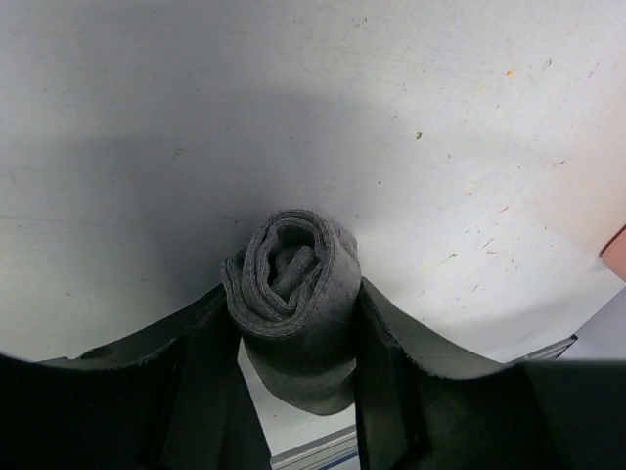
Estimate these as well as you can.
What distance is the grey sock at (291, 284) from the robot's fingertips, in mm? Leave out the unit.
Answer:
30
